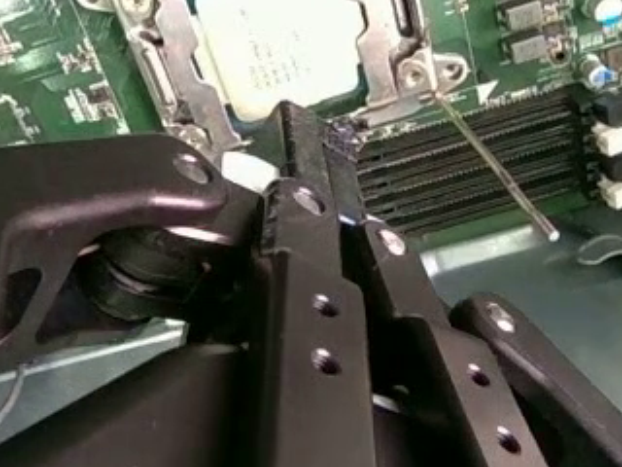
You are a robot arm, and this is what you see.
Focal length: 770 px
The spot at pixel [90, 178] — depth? The spot at pixel [90, 178] sits about 9.6 cm away.
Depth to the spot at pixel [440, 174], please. Maybe 25.3 cm.
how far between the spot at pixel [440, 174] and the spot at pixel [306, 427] ~18.9 cm
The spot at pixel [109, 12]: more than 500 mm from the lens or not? No
